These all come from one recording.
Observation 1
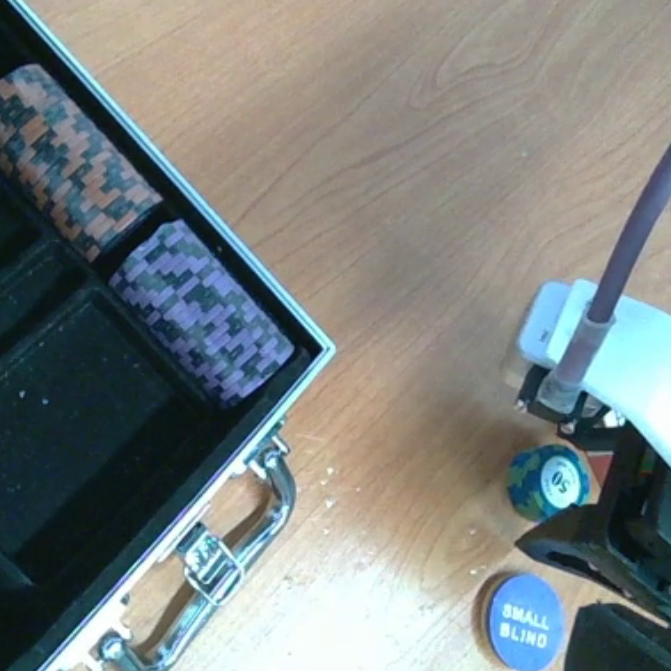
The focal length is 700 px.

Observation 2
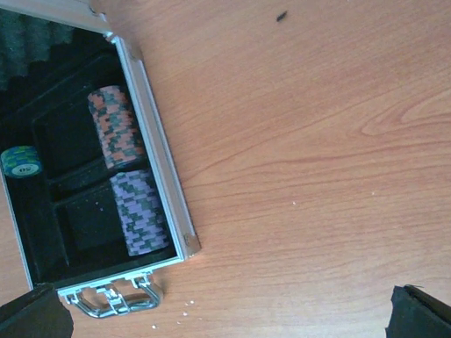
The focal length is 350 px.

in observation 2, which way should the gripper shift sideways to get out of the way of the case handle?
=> Right.
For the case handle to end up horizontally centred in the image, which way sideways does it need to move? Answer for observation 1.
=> Right.
